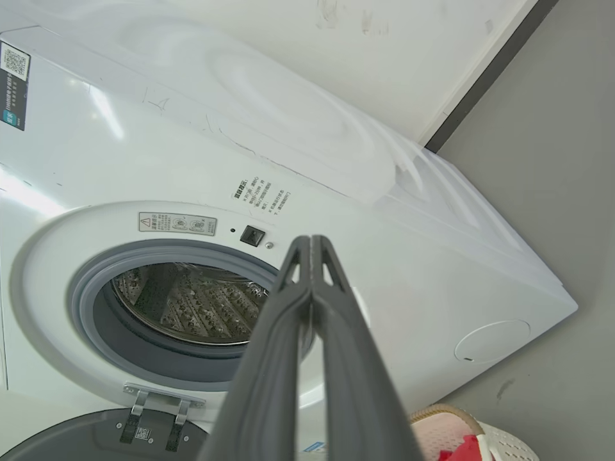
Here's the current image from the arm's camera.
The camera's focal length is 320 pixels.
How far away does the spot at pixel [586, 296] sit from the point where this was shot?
45.8 centimeters.

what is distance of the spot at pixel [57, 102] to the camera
24.7 centimeters.

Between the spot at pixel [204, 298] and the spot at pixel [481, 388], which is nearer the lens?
The spot at pixel [481, 388].

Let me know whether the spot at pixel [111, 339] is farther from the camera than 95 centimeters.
No.

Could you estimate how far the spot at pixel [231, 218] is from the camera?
34.2 centimeters.

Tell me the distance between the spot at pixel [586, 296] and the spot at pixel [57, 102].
68.0 centimeters.

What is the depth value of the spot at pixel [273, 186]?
29.9 centimeters.

